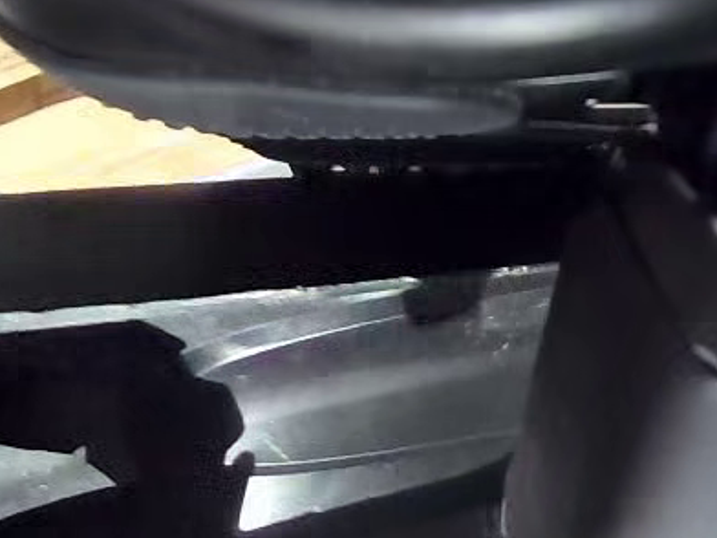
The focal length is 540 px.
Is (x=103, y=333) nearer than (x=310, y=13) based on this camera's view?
No

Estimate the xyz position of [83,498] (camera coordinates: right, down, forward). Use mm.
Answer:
(-46, 39, 103)

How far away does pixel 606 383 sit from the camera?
5.1cm

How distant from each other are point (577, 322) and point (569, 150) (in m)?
0.03

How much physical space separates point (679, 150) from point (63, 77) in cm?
6.2

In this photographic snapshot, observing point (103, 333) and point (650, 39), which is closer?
point (650, 39)

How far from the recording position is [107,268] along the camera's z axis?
0.08m

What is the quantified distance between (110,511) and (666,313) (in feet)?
0.32

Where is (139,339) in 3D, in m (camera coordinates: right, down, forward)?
(-0.032, 0.011, 0.089)

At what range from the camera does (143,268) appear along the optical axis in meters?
0.08

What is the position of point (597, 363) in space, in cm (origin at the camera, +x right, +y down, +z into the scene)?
(2.4, 1.0, 5.3)

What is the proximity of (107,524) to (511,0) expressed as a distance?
10.2 cm

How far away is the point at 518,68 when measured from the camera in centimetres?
4.7

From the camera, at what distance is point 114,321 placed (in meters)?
0.08

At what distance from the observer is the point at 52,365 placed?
94 mm

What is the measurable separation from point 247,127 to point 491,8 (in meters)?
0.03

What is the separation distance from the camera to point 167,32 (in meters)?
0.05

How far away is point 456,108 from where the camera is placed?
0.176 ft

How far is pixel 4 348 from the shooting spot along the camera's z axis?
0.09m

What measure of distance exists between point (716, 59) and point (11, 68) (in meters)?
0.47
